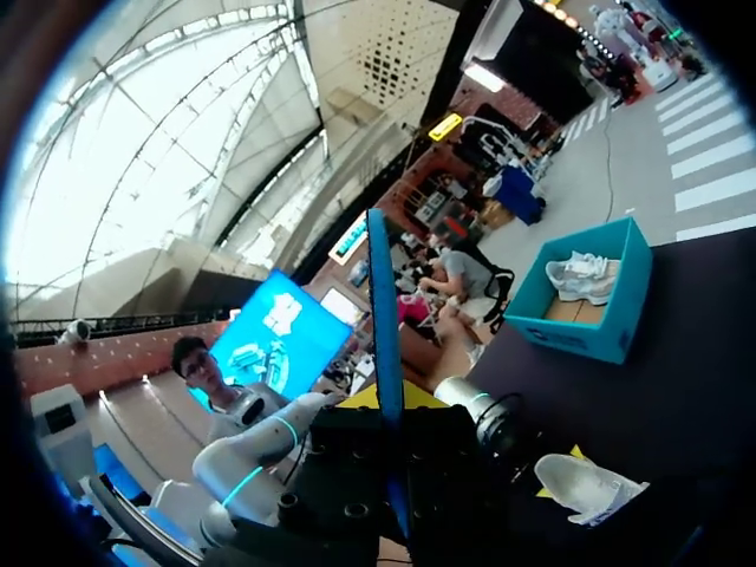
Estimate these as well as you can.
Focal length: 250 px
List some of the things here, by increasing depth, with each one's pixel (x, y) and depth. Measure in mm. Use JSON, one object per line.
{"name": "white sneaker", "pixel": [592, 278], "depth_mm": 471}
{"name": "blue screen", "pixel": [282, 338], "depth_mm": 1380}
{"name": "black chair", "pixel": [504, 278], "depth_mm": 1941}
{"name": "blue bin", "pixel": [514, 193], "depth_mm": 2975}
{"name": "cardboard box", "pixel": [494, 215], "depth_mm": 4300}
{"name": "yellow lit sign", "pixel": [447, 125], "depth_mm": 5185}

